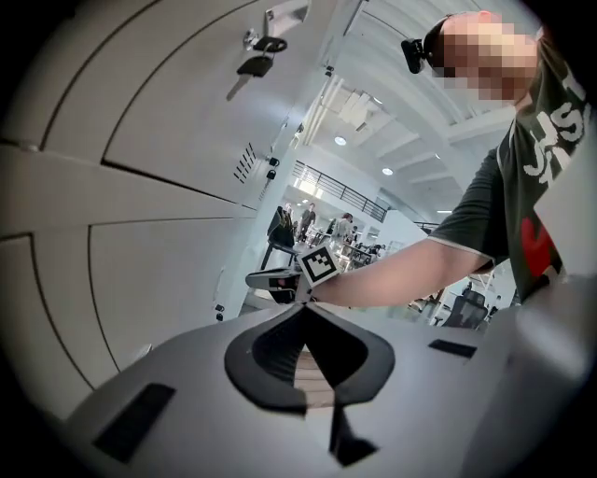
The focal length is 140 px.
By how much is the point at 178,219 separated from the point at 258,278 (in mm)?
184

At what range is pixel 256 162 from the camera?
0.269 meters

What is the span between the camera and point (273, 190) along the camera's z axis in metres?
0.637

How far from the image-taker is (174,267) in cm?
12.9

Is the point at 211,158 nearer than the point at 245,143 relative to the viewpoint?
Yes

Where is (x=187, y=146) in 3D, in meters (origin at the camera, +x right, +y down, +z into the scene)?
(-0.088, -0.073, 0.082)

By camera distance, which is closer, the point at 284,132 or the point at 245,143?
the point at 245,143

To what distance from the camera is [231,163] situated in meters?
0.171

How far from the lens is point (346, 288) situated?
0.262 m

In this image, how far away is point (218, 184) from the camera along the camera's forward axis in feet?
0.537

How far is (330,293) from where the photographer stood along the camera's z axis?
0.876 ft

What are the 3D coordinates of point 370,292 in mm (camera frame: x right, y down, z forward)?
(137, 104, 249)

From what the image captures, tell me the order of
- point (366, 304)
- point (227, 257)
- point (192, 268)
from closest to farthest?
point (192, 268) < point (366, 304) < point (227, 257)

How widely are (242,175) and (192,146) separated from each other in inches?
6.04

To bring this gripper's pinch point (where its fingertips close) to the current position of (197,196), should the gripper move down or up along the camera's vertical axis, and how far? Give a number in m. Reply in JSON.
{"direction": "up", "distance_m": 0.099}

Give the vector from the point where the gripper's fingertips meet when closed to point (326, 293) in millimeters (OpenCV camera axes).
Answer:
(44, 55, 158)

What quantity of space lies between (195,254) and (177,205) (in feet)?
0.307

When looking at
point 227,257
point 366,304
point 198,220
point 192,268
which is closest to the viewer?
point 198,220

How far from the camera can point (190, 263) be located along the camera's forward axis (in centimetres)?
16.6

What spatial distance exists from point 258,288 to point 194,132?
259 millimetres

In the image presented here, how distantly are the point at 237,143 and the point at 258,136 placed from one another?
7.9 centimetres

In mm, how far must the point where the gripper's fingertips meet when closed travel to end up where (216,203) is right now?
180

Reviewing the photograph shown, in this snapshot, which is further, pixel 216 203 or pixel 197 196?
pixel 216 203

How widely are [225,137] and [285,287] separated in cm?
25.3

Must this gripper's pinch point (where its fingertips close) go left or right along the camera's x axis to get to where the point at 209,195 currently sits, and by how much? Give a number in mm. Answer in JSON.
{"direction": "left", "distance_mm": 120}

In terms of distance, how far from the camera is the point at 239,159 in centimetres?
18.7

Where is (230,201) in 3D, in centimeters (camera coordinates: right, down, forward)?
(-12.4, -6.8, 23.4)
